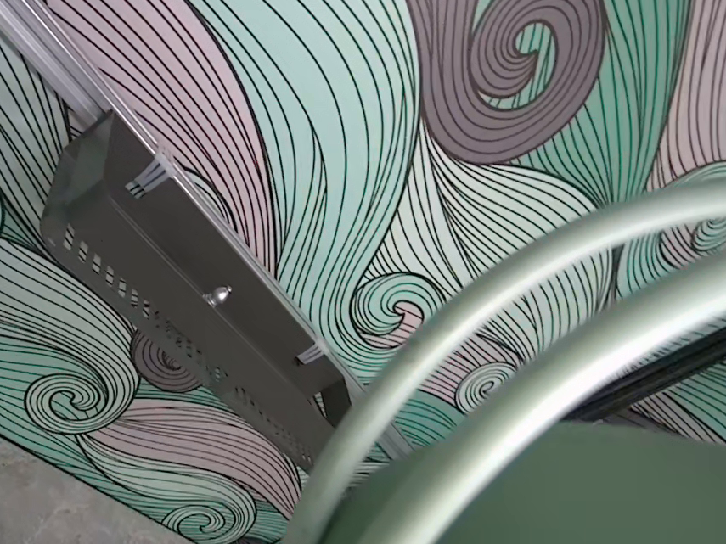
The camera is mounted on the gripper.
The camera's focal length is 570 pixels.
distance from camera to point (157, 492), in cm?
82.3
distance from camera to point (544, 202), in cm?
68.3
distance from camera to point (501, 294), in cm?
7.5
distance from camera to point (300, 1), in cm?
49.0
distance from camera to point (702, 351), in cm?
88.4
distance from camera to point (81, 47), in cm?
44.5
